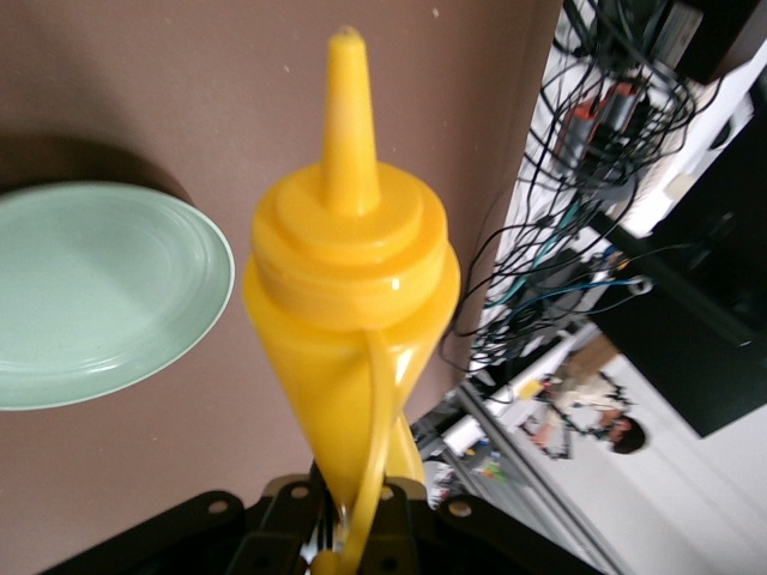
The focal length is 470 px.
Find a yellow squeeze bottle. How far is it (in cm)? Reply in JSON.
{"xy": [350, 290], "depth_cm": 10.3}
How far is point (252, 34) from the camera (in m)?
0.27
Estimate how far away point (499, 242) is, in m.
0.71
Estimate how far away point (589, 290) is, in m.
0.97
